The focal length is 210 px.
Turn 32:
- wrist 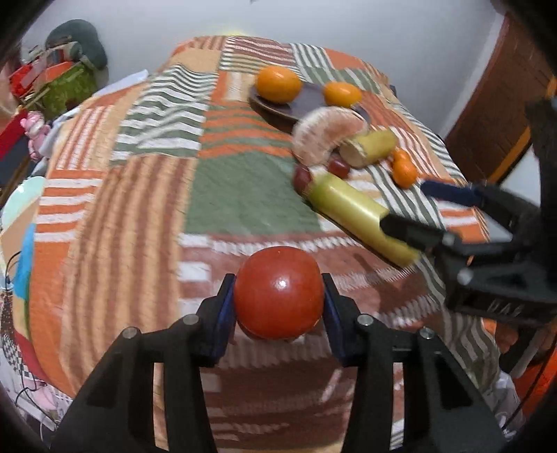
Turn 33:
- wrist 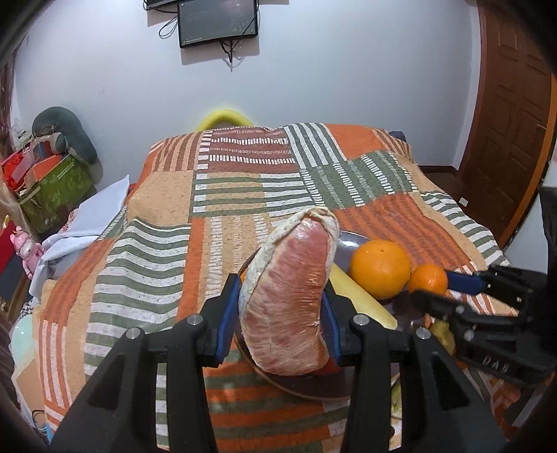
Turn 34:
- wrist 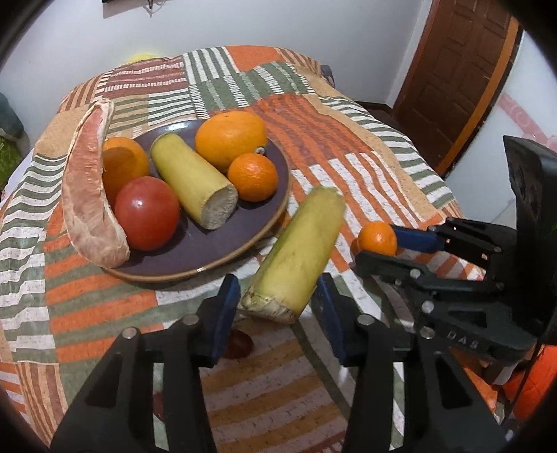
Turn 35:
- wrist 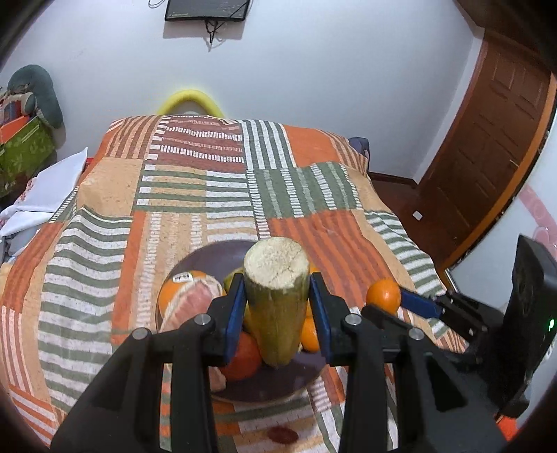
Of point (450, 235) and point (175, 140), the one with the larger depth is point (450, 235).
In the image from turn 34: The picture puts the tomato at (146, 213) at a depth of 0.108 meters.
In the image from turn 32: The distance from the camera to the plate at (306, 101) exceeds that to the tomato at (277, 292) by 0.213 meters.
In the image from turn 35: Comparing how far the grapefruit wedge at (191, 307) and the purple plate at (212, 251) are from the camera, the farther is the purple plate.
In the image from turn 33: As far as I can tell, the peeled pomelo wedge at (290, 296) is 0.094 meters from the camera.
